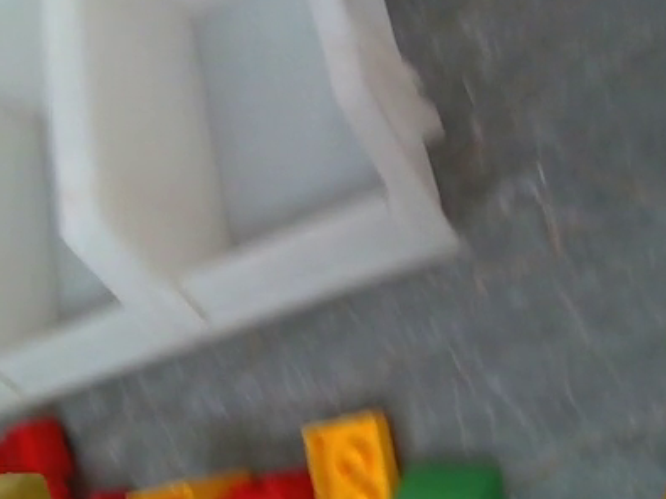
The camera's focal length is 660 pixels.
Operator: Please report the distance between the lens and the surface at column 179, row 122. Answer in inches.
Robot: Close to 11.8 in.
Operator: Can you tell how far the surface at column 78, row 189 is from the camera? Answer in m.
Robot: About 0.244 m from the camera.
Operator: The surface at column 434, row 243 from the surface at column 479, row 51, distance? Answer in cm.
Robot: approx 8.8 cm
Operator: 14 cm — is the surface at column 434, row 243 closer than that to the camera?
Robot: No
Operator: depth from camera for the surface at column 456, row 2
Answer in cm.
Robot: The depth is 26.7 cm.
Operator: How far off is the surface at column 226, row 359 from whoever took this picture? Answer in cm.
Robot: Roughly 29.8 cm from the viewpoint.
